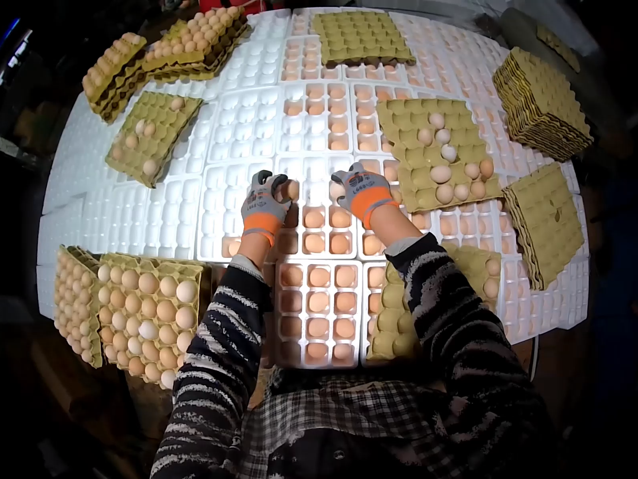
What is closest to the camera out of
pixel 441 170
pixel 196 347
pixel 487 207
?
pixel 196 347

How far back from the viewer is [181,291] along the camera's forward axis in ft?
1.264

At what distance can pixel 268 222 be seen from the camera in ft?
1.386

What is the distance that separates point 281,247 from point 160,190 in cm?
37.3

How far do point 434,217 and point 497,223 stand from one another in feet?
0.641

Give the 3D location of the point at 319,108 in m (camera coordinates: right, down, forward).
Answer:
(-0.001, -0.349, 0.585)

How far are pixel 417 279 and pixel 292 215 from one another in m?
0.311

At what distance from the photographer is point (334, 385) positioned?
1.285 ft

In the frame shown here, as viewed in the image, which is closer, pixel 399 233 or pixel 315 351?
pixel 399 233

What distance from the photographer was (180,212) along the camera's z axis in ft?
1.794

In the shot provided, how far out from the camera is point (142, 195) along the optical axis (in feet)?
1.816

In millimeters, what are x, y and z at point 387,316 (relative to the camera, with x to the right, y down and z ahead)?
(142, 159, 476)

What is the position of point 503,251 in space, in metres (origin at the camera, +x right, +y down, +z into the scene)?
(0.490, 0.033, 0.514)

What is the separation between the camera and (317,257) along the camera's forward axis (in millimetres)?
511

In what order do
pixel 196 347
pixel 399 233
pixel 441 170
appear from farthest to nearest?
pixel 441 170 > pixel 399 233 > pixel 196 347

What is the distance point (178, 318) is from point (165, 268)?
0.333 ft

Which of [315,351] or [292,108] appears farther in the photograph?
[292,108]

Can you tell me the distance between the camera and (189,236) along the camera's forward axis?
1.766 ft

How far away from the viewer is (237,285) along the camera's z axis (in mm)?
380

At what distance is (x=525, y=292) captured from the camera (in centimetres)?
49.6

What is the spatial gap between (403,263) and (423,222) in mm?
234

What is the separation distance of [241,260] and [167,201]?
346 mm

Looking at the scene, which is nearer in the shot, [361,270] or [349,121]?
[361,270]
